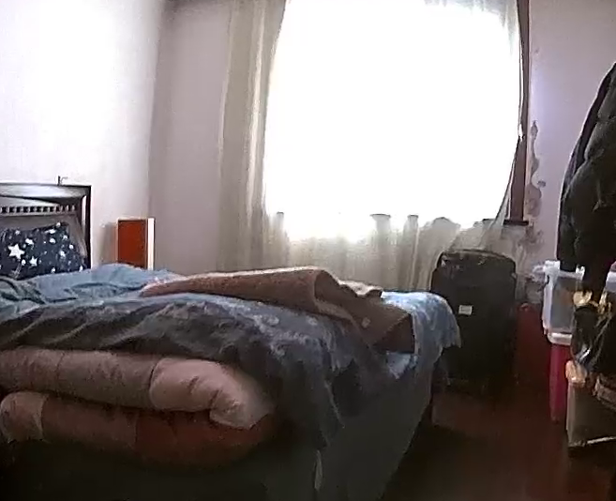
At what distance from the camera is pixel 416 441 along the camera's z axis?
2.292 meters

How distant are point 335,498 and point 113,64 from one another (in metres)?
3.214

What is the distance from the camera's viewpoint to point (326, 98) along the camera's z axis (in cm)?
348.2

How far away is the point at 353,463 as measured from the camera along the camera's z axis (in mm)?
1179

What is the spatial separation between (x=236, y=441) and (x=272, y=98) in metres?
3.066

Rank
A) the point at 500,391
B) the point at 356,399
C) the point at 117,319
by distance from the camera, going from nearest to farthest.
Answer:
1. the point at 117,319
2. the point at 356,399
3. the point at 500,391

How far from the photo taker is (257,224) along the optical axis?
363.3cm

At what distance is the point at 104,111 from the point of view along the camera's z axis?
3.402 metres

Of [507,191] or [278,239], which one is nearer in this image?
[507,191]

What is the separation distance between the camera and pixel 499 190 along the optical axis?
316.3 centimetres

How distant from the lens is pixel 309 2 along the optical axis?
3510 millimetres

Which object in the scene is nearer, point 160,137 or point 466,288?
point 466,288

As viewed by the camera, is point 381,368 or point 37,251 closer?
point 381,368

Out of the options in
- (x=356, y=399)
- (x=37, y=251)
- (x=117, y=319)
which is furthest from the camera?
(x=37, y=251)

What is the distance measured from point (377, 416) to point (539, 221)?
7.135 ft

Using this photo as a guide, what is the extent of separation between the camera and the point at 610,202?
48.20 inches

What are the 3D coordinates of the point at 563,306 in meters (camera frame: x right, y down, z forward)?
(1.152, 0.233, 2.429)

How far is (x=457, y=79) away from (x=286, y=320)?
2743 millimetres

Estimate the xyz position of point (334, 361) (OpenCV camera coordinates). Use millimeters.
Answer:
(43, 185, 950)

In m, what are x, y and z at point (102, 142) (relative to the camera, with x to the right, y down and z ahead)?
(-1.290, -0.703, 3.426)

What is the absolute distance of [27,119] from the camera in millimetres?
2810

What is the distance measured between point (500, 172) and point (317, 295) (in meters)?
2.473

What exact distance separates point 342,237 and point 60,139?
1.781 m
